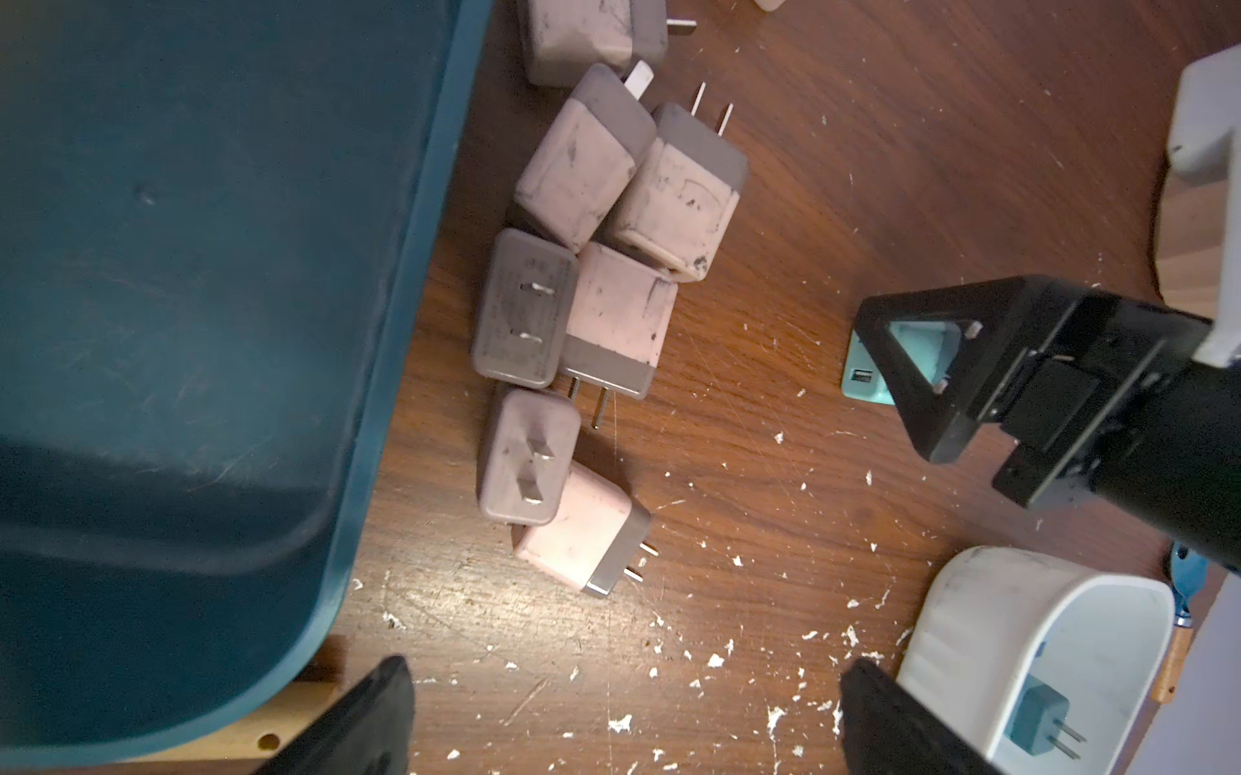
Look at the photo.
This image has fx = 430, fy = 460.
Question: Could you tell me whether the plug located at (588, 157) would fit into a gap 0.011 m wide?
A. No
B. Yes
Answer: A. No

Question: Depth of the plug located at (588, 157) from the viewer?
A. 0.033 m
B. 0.066 m
C. 0.130 m
D. 0.017 m
Answer: C. 0.130 m

